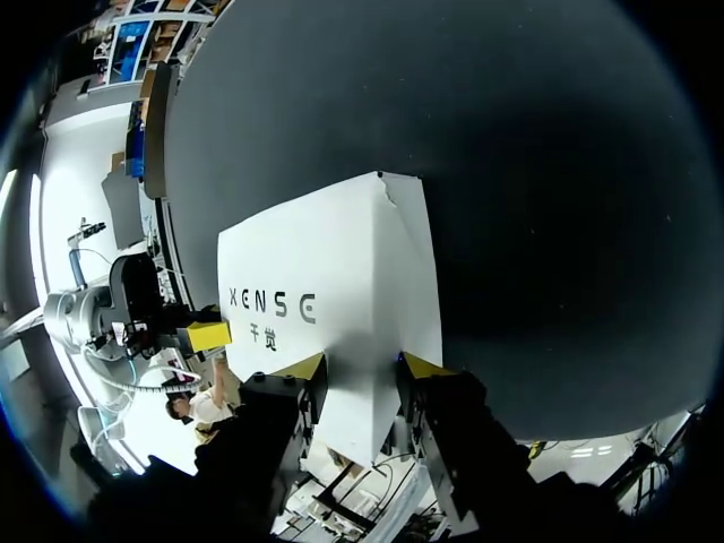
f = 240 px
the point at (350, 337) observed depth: 0.104 m.
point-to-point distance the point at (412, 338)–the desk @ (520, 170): 0.102 m.
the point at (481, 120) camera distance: 0.095 m.
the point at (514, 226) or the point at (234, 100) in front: The point at (514, 226).
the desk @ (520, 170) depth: 0.093 m.
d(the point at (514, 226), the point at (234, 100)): 0.332 m.
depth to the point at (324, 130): 0.153 m.
